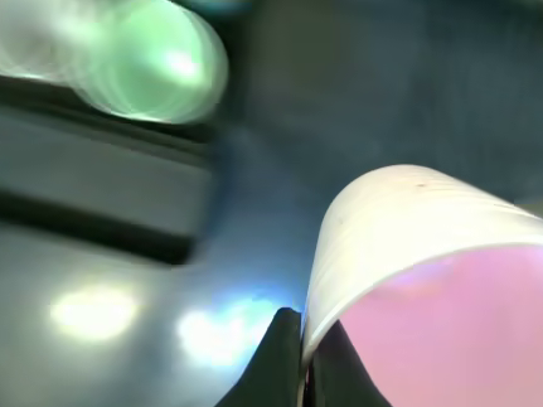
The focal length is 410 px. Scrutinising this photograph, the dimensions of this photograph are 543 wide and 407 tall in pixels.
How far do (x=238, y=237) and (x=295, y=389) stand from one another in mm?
283

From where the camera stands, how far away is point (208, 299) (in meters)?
0.349

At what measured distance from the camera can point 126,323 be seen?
341 mm

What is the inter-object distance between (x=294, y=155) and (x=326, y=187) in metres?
0.040

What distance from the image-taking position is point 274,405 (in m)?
0.064

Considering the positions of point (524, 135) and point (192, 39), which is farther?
point (524, 135)

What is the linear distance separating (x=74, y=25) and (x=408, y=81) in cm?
27.5

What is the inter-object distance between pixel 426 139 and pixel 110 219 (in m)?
0.282

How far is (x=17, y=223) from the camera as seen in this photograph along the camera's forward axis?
0.329m

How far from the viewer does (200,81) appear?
33.0cm

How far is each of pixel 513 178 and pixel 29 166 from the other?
1.386 ft

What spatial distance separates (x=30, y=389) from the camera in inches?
13.16

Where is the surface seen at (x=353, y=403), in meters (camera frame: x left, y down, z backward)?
(-0.013, 0.032, -0.065)

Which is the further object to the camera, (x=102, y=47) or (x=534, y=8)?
(x=534, y=8)

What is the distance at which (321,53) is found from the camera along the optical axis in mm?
347

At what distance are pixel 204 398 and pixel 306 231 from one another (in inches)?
6.70

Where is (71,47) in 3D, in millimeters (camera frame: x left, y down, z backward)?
(152, -119, -315)

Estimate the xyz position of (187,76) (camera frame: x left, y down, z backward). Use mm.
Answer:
(66, -100, -325)

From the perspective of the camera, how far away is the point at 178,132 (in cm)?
33.8

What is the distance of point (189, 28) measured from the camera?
322 mm
